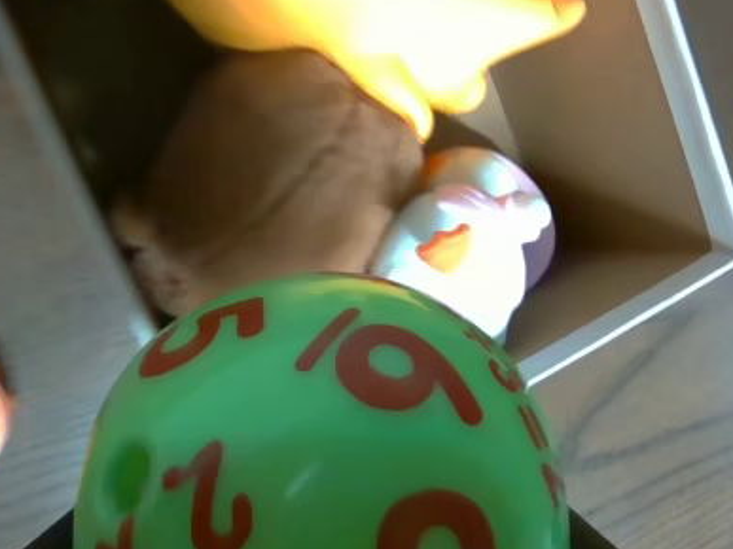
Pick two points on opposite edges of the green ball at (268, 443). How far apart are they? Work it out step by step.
Actual size ≈ 5.3 cm
Endpoints: (91, 443), (548, 443)
Size in the image = 548 - 91 = 457 px
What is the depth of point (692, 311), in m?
0.322
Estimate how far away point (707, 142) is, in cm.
20.4
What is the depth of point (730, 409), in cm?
33.2
